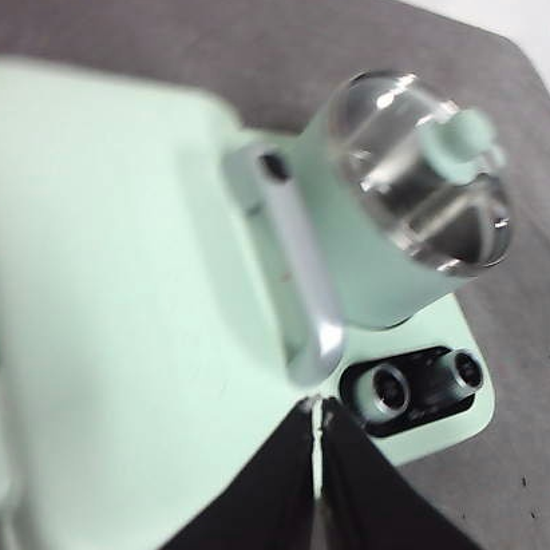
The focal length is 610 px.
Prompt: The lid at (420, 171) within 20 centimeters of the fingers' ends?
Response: no

